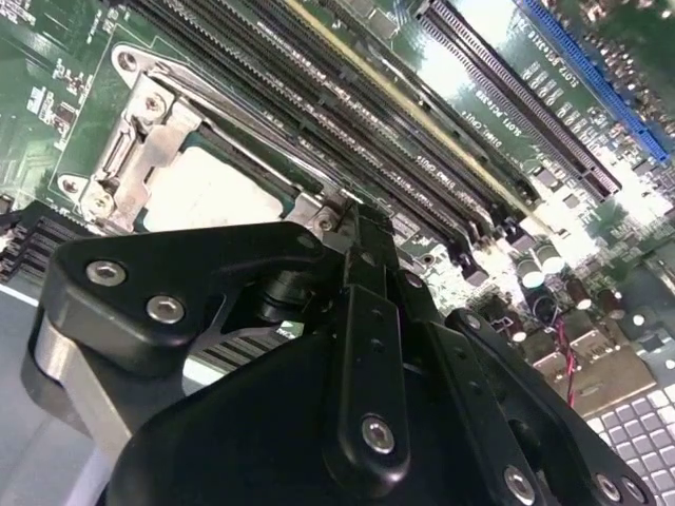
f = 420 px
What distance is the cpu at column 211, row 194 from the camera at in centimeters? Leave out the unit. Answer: 14.8
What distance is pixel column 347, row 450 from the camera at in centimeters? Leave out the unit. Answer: 6.1
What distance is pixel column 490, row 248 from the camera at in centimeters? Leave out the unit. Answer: 14.7
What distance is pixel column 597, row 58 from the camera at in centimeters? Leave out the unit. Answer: 10.3
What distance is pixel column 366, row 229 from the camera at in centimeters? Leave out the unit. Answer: 14.8
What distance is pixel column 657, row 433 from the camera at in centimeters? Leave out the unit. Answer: 14.8
